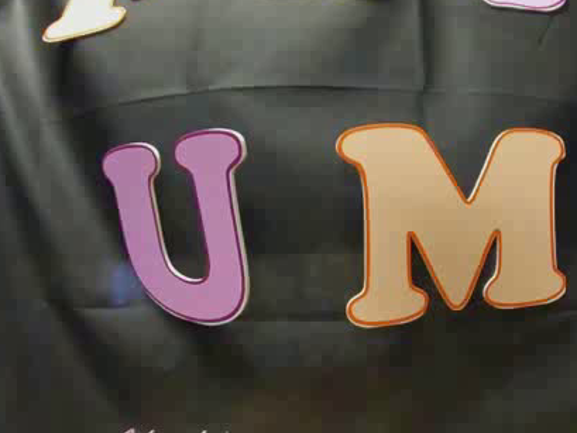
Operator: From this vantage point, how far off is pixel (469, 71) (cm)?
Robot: Roughly 64.9 cm from the viewpoint.
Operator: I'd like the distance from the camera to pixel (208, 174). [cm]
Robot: About 67.4 cm from the camera.
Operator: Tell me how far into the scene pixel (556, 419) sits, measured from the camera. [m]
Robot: 0.588 m.
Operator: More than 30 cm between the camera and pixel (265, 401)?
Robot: yes
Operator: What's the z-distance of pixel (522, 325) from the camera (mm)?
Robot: Its depth is about 610 mm.
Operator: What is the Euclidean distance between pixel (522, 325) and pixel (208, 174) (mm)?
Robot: Best guess: 551 mm.
